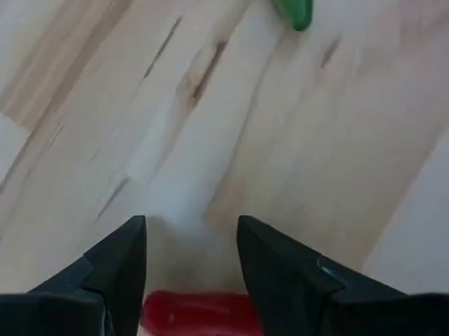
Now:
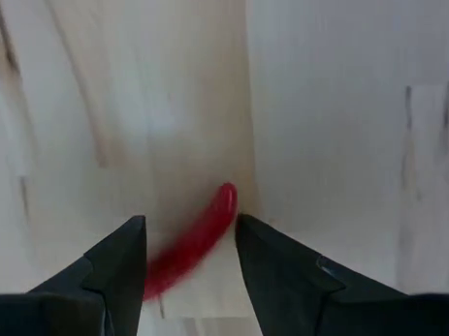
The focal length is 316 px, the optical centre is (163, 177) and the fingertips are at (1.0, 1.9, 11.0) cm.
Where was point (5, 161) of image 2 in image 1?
[123, 159]
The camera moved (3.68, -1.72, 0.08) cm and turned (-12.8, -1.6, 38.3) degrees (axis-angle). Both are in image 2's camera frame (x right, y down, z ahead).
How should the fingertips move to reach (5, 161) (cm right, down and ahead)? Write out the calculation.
Same point in image 1: (123, 159)
Lens distortion: small
Without the rotation = (123, 159) rotated by (12.8, 1.6, -38.3) degrees = (105, 119)
Parallax in x = 105 − 5 = 100 px
Pixels from centre = 105 − 163 = -58 px
Depth = (focal length × move right − pixels from centre × move ahead) / parallax = (316 × 3.68 − (-58) × 0.08) / 100 = (1162.88 − (-4.64)) / 100 = 1167.52 / 100 = 11.7 cm
Right of the camera = (x − centre x) × depth / focal length = (5 − 163) × 11.7 / 316 = -5.8 cm
Down from the camera = (y − centre y) × depth / focal length = (161 − 177) × 11.7 / 316 = -0.6 cm
Offset = (right, down, depth) − fingertips = (-5.8, -0.6, 11.7) − (1.0, 1.9, 11.0) = (-6.8, -2.5, 0.7) cm
Would the fingertips close on that exact spot? no
